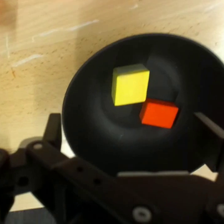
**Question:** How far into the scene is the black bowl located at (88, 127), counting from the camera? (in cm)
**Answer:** Roughly 27.9 cm from the viewpoint.

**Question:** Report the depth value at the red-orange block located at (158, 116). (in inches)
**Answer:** Close to 10.7 in.

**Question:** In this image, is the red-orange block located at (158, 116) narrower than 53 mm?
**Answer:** yep

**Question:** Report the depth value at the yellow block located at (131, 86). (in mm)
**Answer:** Close to 235 mm.

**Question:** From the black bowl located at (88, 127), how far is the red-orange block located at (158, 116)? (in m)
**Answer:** That's roughly 0.085 m.

